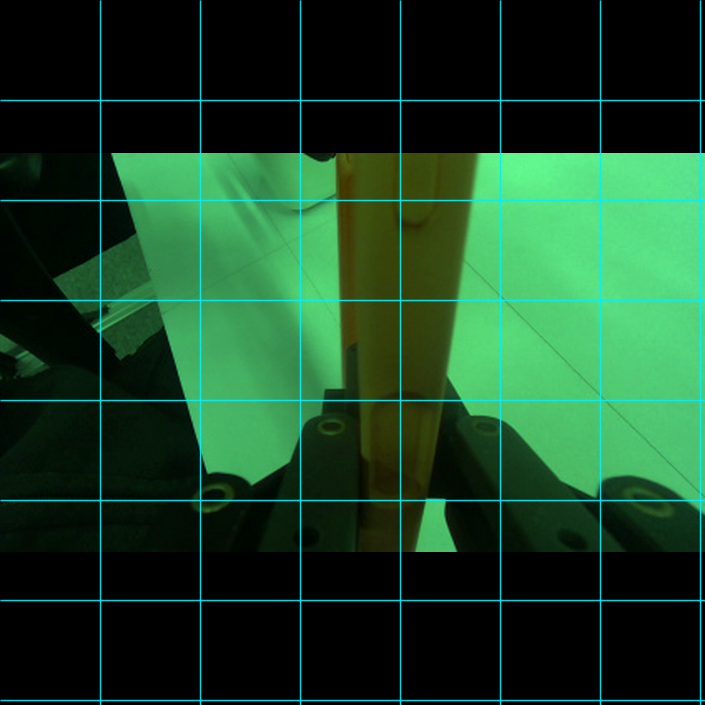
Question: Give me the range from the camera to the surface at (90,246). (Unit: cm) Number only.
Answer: 110.0

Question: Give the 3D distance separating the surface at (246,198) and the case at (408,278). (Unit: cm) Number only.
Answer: 30.2

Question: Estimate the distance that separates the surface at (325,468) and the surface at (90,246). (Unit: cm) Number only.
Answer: 135.0

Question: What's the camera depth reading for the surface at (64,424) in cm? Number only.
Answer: 21.9

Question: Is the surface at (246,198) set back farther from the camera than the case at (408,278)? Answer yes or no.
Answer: Yes

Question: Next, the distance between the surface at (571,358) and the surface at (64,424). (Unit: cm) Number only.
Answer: 29.8

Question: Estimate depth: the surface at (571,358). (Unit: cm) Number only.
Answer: 19.3

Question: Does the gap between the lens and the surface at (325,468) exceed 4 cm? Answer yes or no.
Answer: Yes

